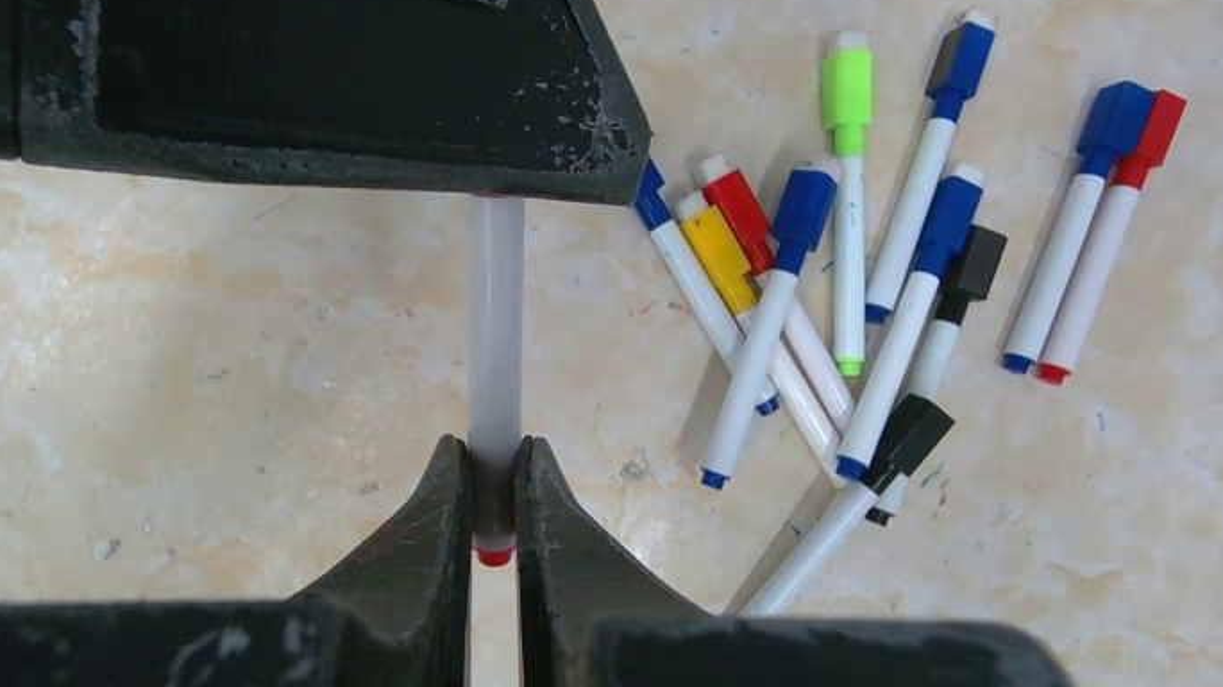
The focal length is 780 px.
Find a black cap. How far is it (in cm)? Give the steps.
Pixel: (971, 269)
Edges: (952, 320), (987, 230)
Apparent span = sqrt((987 - 952)^2 + (320 - 230)^2) = 97 px
Real span ≈ 3.2 cm
Depth = focal length * real span / apparent span = 780 * 3.2 / 97 = 25.7 cm
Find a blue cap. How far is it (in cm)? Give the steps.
Pixel: (1125, 102)
Edges: (1093, 172), (1133, 82)
Apparent span = sqrt((1133 - 1093)^2 + (172 - 82)^2) = 98 px
Real span ≈ 3.2 cm
Depth = focal length * real span / apparent span = 780 * 3.2 / 98 = 25.5 cm
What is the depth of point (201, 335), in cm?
24.7
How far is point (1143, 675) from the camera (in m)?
0.267
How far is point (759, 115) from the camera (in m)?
0.261
